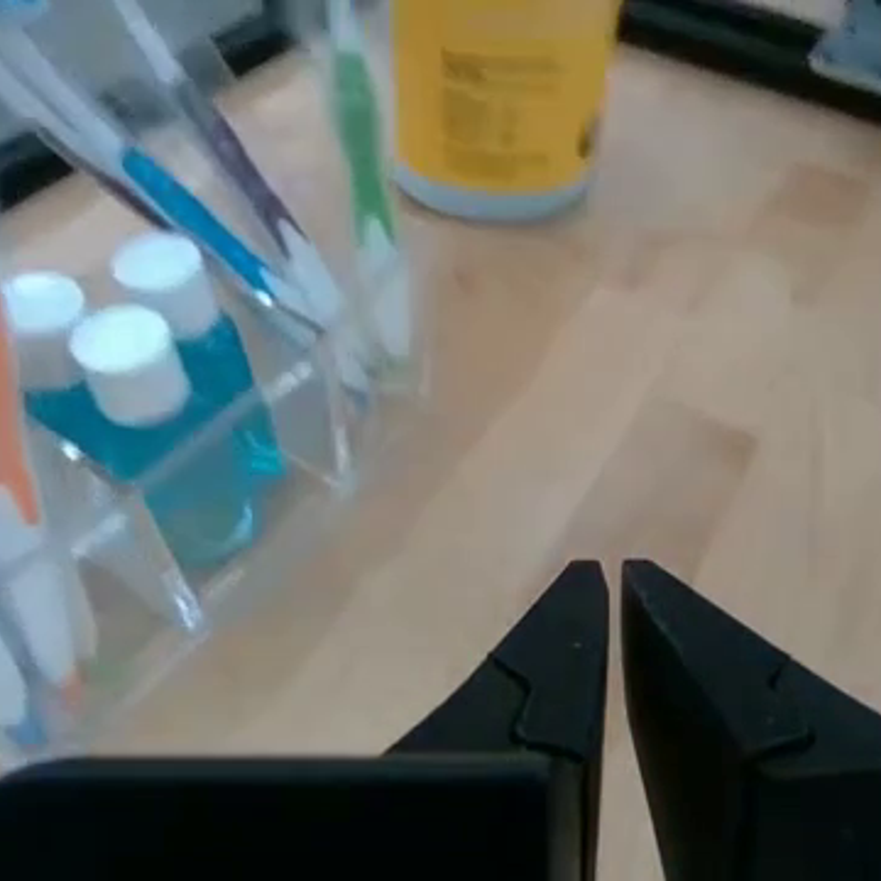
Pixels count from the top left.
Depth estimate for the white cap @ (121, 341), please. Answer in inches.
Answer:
around 7.3 in
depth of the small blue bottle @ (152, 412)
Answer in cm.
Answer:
around 19.6 cm
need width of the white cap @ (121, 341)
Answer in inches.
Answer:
around 0.8 in
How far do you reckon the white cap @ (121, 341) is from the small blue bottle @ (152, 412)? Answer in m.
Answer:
around 0.019 m
